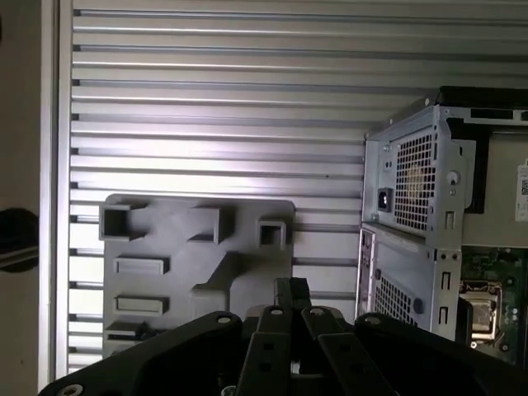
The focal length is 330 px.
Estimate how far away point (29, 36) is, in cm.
113.9
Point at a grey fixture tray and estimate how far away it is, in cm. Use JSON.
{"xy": [186, 259], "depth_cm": 37.2}
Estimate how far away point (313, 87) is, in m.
0.36
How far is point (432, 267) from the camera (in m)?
0.20
